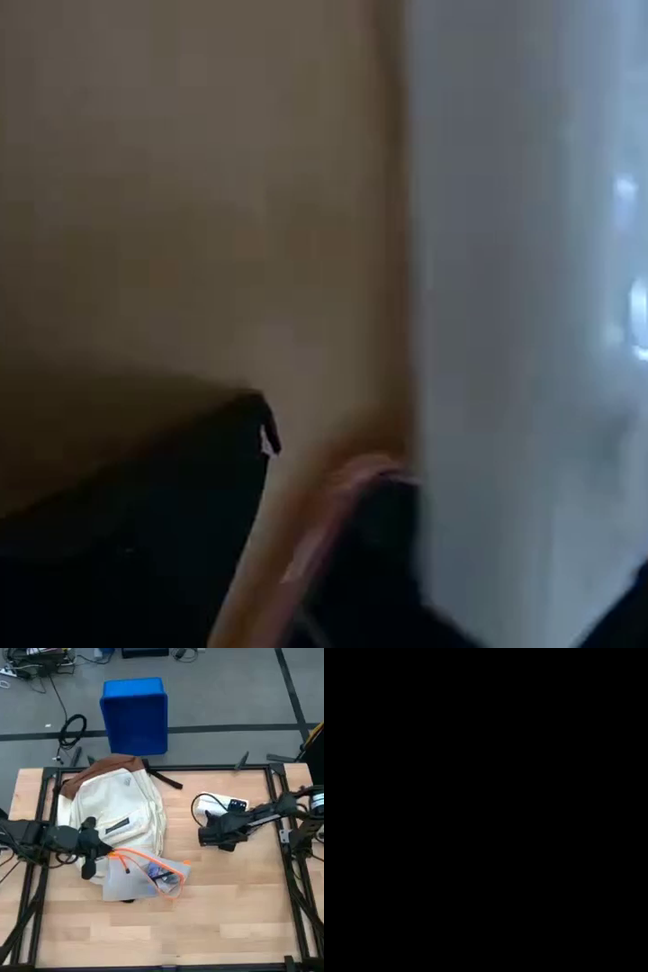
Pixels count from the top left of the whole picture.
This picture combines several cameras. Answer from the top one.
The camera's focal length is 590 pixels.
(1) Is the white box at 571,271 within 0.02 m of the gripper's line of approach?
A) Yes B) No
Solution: B)
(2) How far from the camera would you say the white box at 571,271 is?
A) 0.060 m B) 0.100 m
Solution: B)
